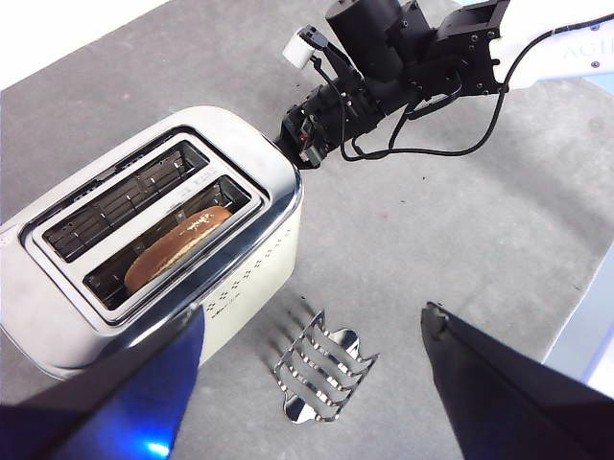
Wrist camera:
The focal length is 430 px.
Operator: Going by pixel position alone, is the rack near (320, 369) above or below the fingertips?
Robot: below
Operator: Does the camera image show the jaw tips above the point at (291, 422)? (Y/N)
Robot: Y
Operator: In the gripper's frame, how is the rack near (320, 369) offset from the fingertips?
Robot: 0.7 cm right; 24.1 cm down; 28.2 cm forward
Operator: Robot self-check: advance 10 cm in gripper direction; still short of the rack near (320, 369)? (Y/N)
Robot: Y
